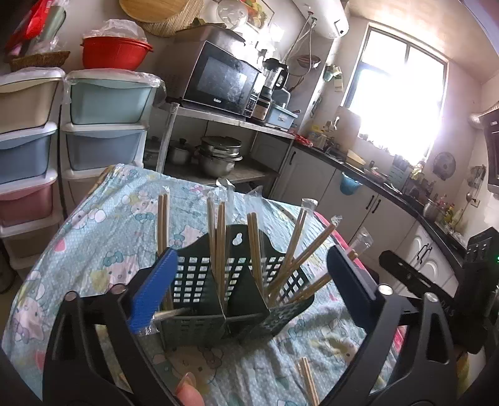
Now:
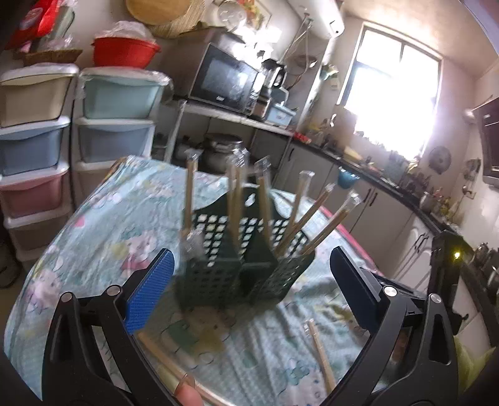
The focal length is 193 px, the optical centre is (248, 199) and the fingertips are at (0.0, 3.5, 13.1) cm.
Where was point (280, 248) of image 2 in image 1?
[273, 286]
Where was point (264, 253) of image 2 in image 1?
[254, 298]
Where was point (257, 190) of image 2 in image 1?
[247, 226]
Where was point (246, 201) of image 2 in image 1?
[232, 240]
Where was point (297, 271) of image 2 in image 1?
[292, 313]
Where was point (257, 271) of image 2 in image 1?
[245, 319]
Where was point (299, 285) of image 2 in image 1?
[294, 320]
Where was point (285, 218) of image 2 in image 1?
[280, 253]
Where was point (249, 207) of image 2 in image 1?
[236, 246]
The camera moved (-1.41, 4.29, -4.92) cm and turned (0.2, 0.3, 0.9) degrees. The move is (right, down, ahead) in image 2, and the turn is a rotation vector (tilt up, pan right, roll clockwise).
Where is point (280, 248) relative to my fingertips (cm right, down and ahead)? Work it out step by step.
Match in image 1: (273, 286)
Lens distortion: too large to triangulate
Estimated depth ≈ 29.8 cm
Right of the camera ≈ 5.0 cm
Down from the camera ≈ 7.9 cm
Offset = (right, down, depth) - fingertips = (5.0, 7.9, 29.8) - (0.0, 3.5, 13.1) = (5.0, 4.4, 16.7) cm
Between the fingers? no
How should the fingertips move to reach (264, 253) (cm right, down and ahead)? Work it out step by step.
Match in image 1: (254, 298)
Lens distortion: too large to triangulate
Estimated depth ≈ 25.5 cm
Right of the camera ≈ 2.1 cm
Down from the camera ≈ 7.4 cm
Offset = (right, down, depth) - fingertips = (2.1, 7.4, 25.5) - (0.0, 3.5, 13.1) = (2.1, 3.9, 12.4) cm
Between the fingers? no
